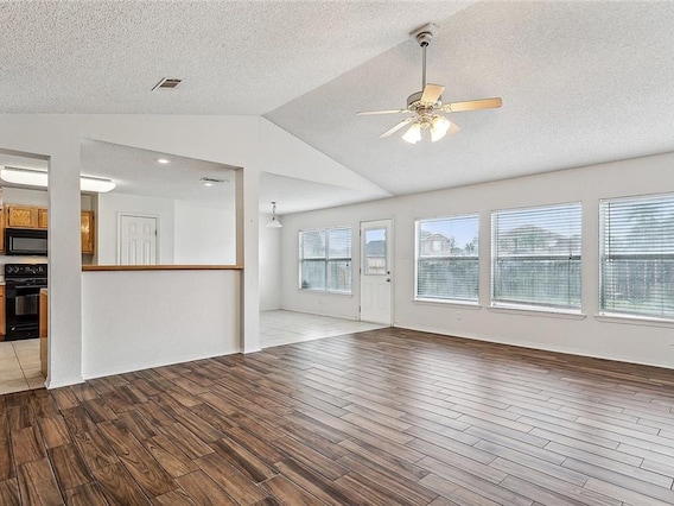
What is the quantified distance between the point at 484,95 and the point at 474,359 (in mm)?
2950

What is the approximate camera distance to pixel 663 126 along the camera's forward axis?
155 inches

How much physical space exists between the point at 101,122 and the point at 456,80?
349 cm

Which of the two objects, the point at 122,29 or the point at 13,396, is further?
the point at 13,396

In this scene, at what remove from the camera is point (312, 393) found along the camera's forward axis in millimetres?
3432

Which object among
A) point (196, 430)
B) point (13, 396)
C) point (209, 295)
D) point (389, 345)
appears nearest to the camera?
point (196, 430)

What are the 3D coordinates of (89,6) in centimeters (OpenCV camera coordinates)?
(-134, -134, 204)

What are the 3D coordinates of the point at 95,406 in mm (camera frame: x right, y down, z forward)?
(-1955, 1243, 3051)

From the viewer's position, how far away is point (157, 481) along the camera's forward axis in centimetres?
204

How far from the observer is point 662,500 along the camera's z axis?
77.9 inches

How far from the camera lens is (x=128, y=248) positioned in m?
7.00

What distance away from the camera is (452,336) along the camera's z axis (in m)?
6.14

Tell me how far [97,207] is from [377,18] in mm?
5949

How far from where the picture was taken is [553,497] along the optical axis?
1978mm

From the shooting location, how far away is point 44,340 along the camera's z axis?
12.4 ft

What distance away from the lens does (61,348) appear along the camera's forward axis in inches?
140

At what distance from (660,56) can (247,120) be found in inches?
159

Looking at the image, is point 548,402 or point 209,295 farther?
point 209,295

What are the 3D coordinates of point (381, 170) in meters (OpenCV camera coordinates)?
(0.68, -1.28, 6.01)

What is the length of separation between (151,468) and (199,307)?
255 cm

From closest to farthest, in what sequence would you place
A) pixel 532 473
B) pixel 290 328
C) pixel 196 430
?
1. pixel 532 473
2. pixel 196 430
3. pixel 290 328

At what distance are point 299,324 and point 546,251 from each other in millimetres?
4204

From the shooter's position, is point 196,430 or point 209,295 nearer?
point 196,430
